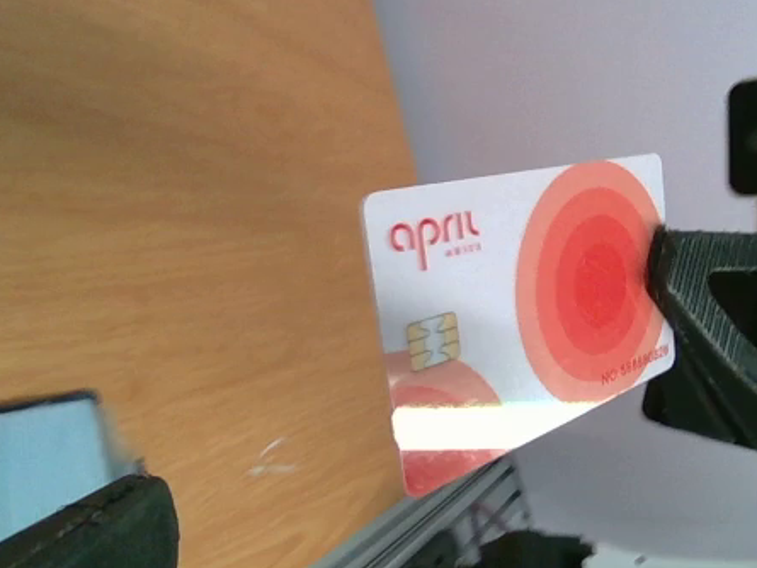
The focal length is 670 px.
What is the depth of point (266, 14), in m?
0.588
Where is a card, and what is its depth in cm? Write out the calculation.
Pixel: (517, 315)
Edge pixels: (508, 174), (546, 430)
Apparent span = √((546 − 508)² + (430 − 174)²) = 259 px
Real span ≈ 5.1 cm
Depth = focal length × real span ÷ apparent span = 670 × 5.1 ÷ 259 = 13.2 cm
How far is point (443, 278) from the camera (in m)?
0.115
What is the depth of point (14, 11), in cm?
35.4
